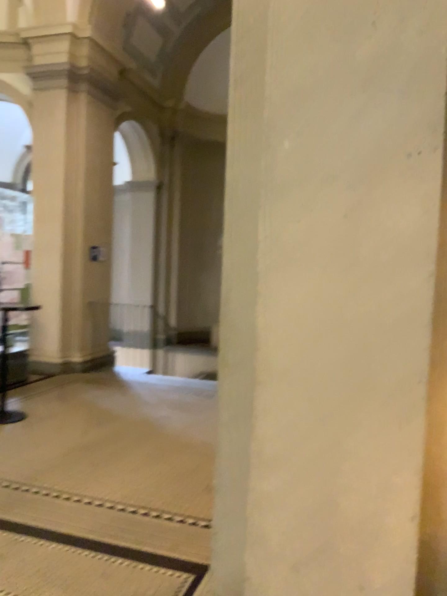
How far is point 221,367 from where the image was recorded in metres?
1.90

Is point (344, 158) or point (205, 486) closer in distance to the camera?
point (344, 158)

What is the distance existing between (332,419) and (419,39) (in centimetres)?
117

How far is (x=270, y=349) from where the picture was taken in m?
1.64

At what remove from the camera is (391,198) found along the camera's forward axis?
1510 mm

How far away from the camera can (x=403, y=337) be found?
152 cm

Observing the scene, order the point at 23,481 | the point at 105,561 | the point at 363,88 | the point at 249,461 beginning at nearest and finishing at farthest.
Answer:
the point at 363,88
the point at 249,461
the point at 105,561
the point at 23,481

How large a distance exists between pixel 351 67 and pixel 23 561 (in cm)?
269

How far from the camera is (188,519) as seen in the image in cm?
304

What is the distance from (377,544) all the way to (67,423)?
150 inches

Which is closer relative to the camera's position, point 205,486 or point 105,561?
point 105,561

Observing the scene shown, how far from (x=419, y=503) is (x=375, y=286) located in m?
0.74

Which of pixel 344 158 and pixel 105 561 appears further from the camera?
pixel 105 561

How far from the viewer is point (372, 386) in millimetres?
1548

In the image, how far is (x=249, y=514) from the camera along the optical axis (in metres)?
1.68

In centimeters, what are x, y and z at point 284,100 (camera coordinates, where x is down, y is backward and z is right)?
(-62, -159, 19)

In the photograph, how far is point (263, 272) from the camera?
1.65m

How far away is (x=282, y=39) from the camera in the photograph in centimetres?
160

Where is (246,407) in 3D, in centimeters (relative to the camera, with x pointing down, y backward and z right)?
(40, -183, 8)

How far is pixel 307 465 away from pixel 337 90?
3.88ft

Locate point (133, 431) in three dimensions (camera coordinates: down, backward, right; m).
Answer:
(1.25, -4.66, -0.85)

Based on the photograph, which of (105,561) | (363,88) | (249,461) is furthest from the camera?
(105,561)

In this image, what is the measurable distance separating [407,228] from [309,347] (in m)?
0.47
